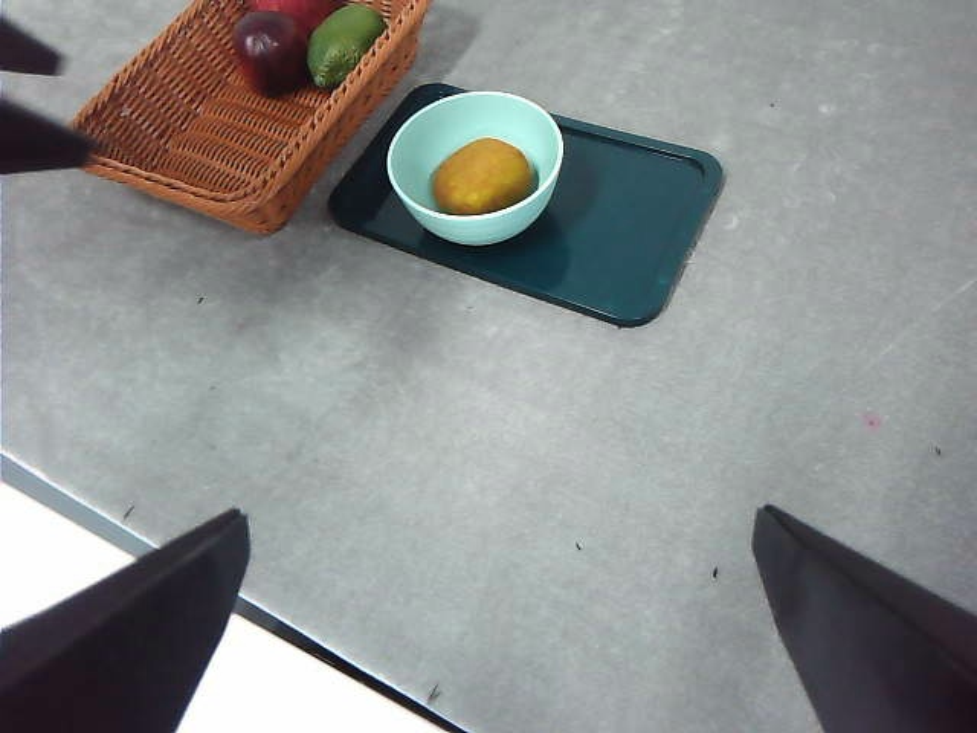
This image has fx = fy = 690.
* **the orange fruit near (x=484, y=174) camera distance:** 0.472 m
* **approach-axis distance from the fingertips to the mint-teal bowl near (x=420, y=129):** 0.415 m
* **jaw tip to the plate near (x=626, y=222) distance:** 0.406 m
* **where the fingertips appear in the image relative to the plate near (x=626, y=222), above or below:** below
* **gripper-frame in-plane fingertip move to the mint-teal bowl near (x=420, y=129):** left: 0.057 m, then up: 0.051 m
